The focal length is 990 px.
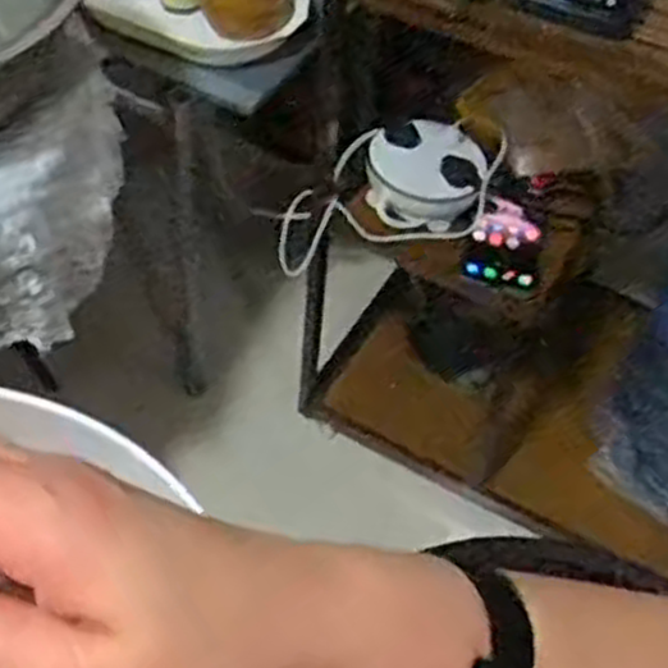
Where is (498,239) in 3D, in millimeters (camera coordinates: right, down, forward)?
(177, -102, 1061)

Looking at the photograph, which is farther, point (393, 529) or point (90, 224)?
point (393, 529)

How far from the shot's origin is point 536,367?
124.8cm

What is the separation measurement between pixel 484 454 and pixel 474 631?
37.78 inches

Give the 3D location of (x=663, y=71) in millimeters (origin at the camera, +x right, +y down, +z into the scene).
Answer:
(267, -213, 785)

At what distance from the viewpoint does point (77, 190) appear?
80.9cm

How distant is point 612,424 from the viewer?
49.44 inches

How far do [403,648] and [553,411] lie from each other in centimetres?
103.2

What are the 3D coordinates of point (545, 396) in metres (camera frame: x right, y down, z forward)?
(0.270, 0.078, 1.273)

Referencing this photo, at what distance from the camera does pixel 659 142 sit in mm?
912

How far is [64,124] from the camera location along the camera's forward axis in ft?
2.512

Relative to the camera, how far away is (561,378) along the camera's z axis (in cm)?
124.1

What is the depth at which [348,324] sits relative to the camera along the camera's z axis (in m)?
1.275

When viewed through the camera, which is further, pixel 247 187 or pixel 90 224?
pixel 247 187

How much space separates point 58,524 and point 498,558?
382mm

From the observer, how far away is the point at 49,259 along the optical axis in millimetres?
790

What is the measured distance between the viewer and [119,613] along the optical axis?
0.240m

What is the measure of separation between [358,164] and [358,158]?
10 mm

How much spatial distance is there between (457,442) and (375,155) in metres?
0.391

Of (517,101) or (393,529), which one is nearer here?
(517,101)

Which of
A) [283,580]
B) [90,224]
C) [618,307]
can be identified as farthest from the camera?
[618,307]

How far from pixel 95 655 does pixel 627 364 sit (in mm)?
1007

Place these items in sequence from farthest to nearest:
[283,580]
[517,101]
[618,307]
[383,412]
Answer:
[383,412] → [618,307] → [517,101] → [283,580]
